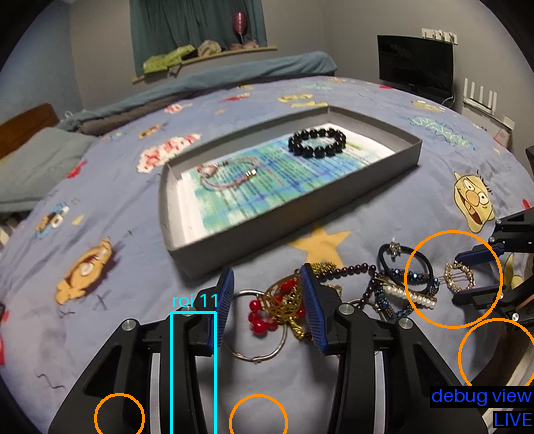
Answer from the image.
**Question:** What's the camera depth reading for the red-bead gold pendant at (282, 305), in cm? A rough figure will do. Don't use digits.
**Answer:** Thirteen centimetres.

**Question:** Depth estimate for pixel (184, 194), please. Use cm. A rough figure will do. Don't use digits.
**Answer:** Twenty-four centimetres.

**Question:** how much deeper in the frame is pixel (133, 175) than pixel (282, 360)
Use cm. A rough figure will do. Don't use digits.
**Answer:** Twenty-one centimetres.

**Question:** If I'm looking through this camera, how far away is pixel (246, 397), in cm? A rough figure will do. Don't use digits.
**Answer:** Nine centimetres.

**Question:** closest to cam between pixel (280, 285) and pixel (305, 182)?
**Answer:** Pixel (280, 285).

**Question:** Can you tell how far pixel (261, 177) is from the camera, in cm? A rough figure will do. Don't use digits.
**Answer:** Twenty-four centimetres.

